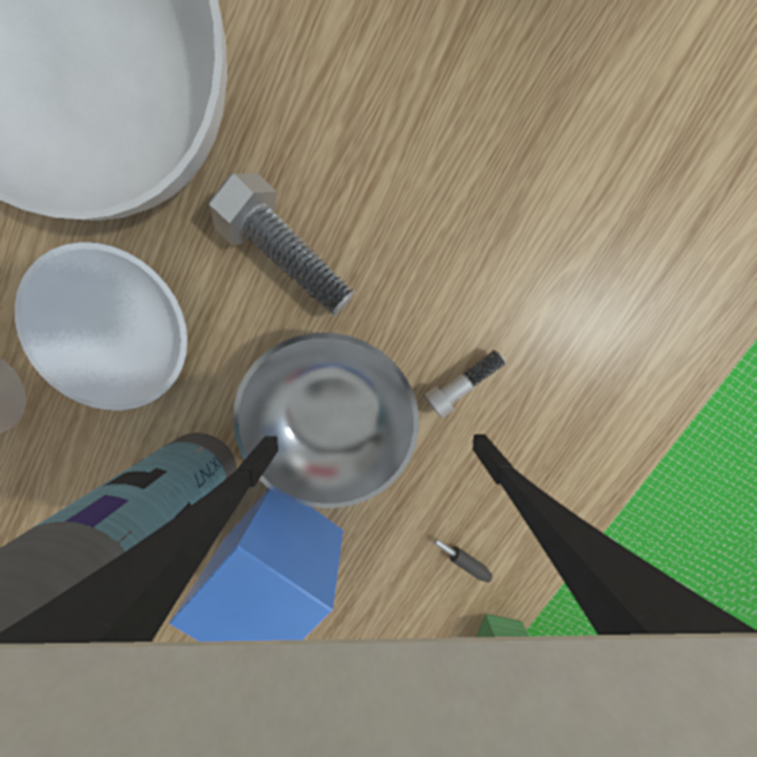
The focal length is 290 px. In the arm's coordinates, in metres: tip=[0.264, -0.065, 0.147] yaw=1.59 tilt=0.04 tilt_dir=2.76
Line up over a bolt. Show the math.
Bolt: pixel (464, 383)
Spot straight below the gripper: (374, 410)
Error right in the image ~ 0.053 m
Error up in the image ~ 0.019 m
Image right, in the arm's axes = (cos(yaw), sin(yaw)) = (cos(1.59), sin(1.59)) = (-0.019, 1.000)
Image up, in the arm's axes = (-sin(yaw), cos(yaw)) = (-1.000, -0.019)
Move = error right * image right + error up * image up = 0.053 * (-0.019, 1.000) + 0.019 * (-1.000, -0.019) = (-0.020, 0.053) m
New position = tip + move = (0.264, -0.065) + (-0.020, 0.053) = (0.244, -0.012) m
Length of the move = sqrt((-0.020)**2 + 0.053**2) = 0.057 m
Lined up to begin with (within 0.02 m)? 0.057 >= 0.02, so no
